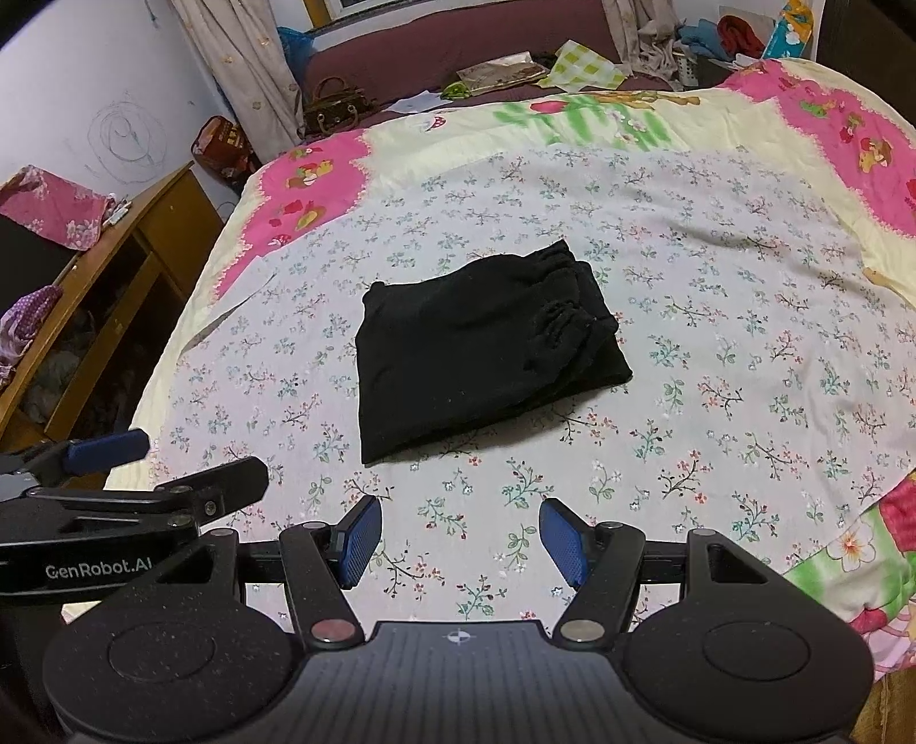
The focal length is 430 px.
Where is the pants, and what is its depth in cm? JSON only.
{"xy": [481, 349], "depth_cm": 41.1}
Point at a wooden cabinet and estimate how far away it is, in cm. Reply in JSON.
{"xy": [115, 275], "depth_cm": 83.3}
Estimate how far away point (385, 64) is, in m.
1.524
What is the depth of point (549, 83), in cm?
137.0
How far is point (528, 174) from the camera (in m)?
0.638
